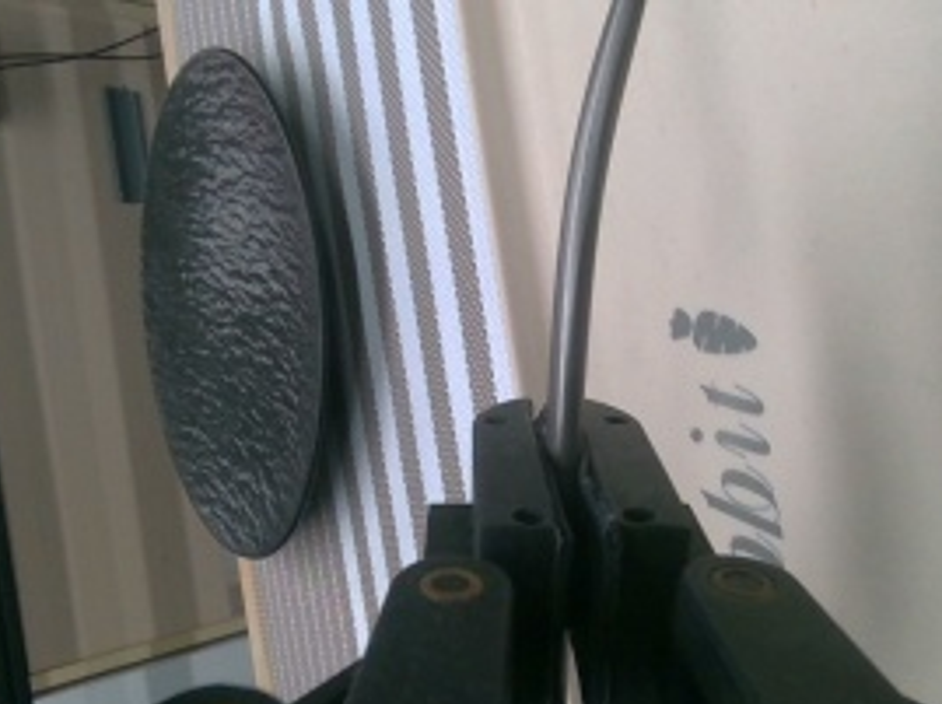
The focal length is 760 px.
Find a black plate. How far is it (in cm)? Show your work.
Position in the image: (236, 306)
Edge pixels: (234, 54), (234, 551)
Apparent size = 551 − 54 = 497 px
Actual size ≈ 20.1 cm
Distance = focal length × actual size ÷ apparent size = 760 × 20.1 ÷ 497 = 30.7 cm
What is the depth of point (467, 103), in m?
0.207
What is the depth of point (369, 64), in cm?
24.4
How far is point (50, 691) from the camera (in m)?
1.180
